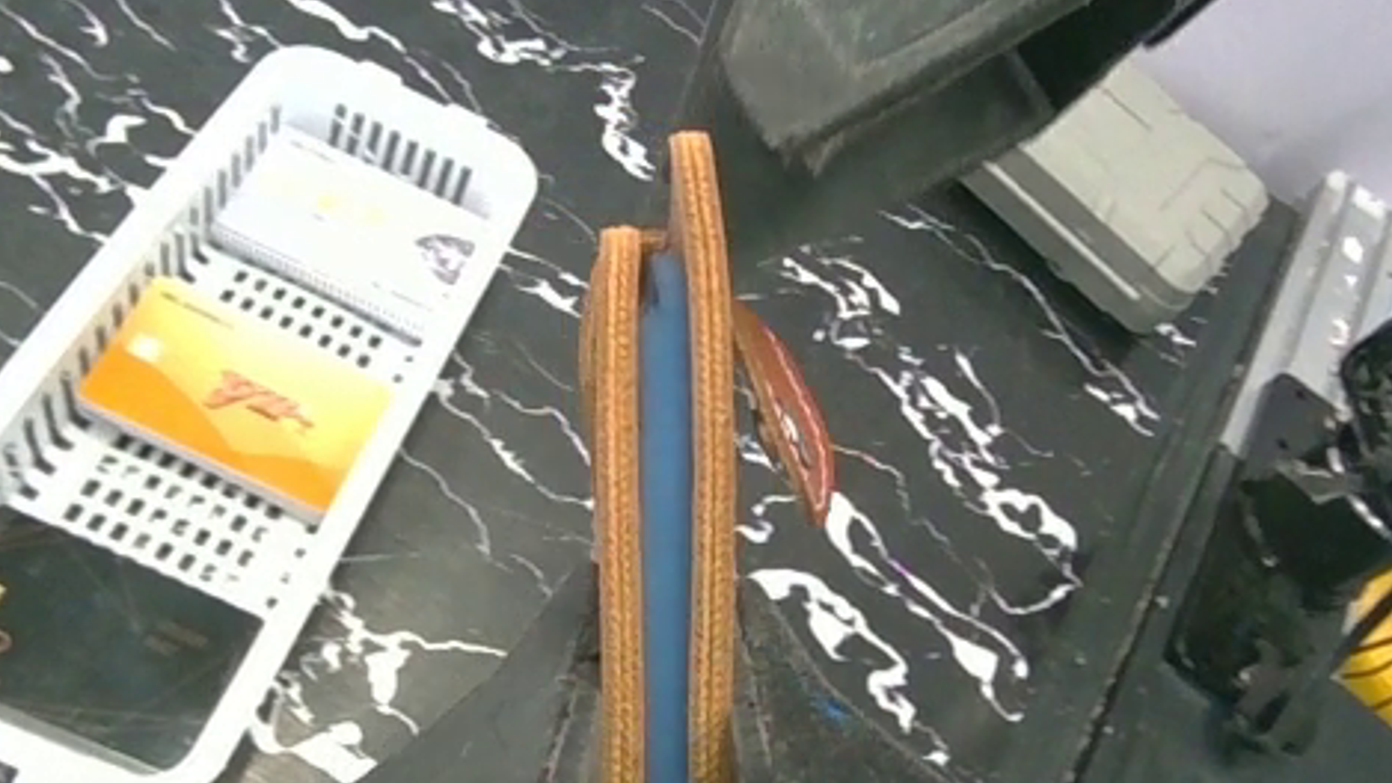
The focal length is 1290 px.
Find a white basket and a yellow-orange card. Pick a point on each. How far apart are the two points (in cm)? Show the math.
White basket: at (31, 455), depth ≈ 38.5 cm
Yellow-orange card: at (206, 381), depth ≈ 41.2 cm
Gap across the image ≈ 4.9 cm
Depth gap = 41.2 - 38.5 = 2.7 cm
Straight-line distance = sqrt(gap across the image^2 + depth gap^2) = sqrt(4.9^2 + 2.7^2) = 5.6 cm
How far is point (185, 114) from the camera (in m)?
0.484
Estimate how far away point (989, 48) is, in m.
0.139
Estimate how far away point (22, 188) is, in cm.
44.3
